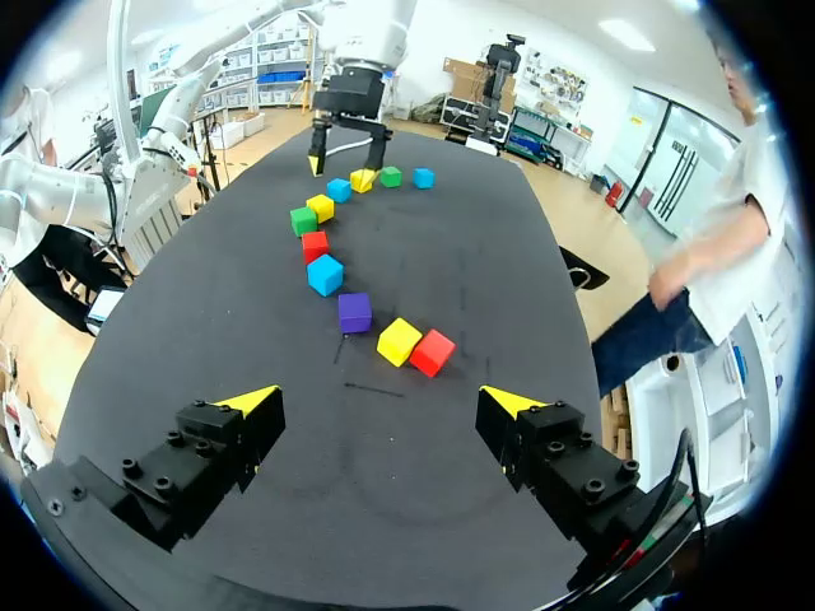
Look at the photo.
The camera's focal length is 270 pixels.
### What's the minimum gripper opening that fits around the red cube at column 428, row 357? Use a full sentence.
In reality, the red cube at column 428, row 357 is 2.9 centimeters wide.

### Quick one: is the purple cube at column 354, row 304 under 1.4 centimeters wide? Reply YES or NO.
NO

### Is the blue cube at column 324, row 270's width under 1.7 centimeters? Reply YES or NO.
NO

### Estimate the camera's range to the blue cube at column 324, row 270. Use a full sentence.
The blue cube at column 324, row 270 is at a depth of 29.1 centimeters.

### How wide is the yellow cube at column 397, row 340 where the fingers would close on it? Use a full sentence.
Side to side, the width of the yellow cube at column 397, row 340 is about 3.1 centimeters.

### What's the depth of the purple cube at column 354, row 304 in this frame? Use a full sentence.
The camera sees the purple cube at column 354, row 304 at a depth of 26.7 centimeters.

